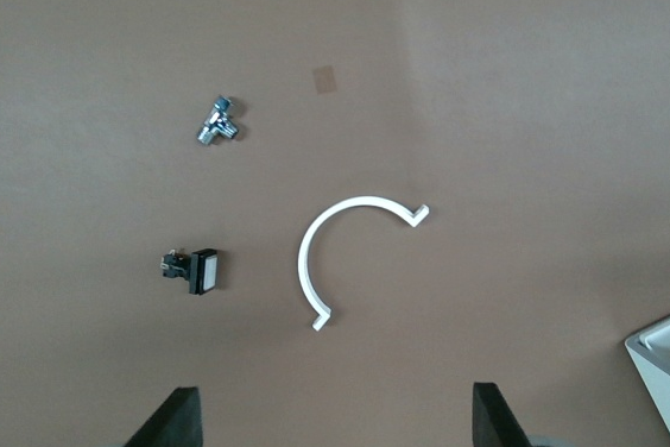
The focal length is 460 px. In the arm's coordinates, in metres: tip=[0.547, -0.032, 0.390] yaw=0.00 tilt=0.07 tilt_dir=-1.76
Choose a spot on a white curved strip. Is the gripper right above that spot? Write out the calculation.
White curved strip: pixel (368, 200)
Going straight down, the gripper lands at: (364, 220)
Offset right in the image ~ 0.006 m
Offset up in the image ~ 0.025 m
Image right, in the arm's axes = (cos(yaw), sin(yaw)) = (cos(0.00), sin(0.00)) = (1.000, 0.000)
Image up, in the arm's axes = (-sin(yaw), cos(yaw)) = (0.000, 1.000)
Move = offset right * image right + offset up * image up = 0.006 * (1.000, 0.000) + 0.025 * (0.000, 1.000) = (0.006, 0.025) m
Goal = tip + move = (0.547, -0.032) + (0.006, 0.025) = (0.553, -0.007) m
Distance to move = sqrt(0.006**2 + 0.025**2) = 0.026 m
Lined up (within 0.02 m)? 0.026 >= 0.02, so no
